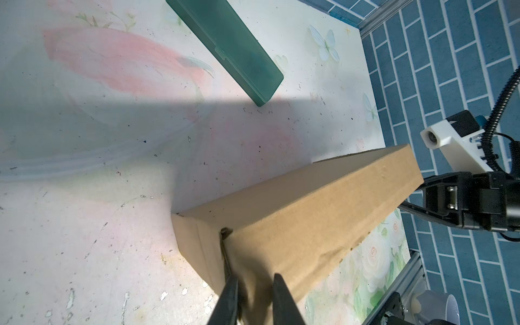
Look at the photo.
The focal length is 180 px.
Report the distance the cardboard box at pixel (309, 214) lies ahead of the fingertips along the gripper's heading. 3.8 cm
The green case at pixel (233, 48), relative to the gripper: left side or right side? Left
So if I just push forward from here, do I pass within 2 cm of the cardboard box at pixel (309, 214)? Nope
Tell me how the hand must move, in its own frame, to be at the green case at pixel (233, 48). 2.6 cm to the left, 12.9 cm up, 27.7 cm forward
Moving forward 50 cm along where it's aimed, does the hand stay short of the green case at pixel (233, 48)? Nope
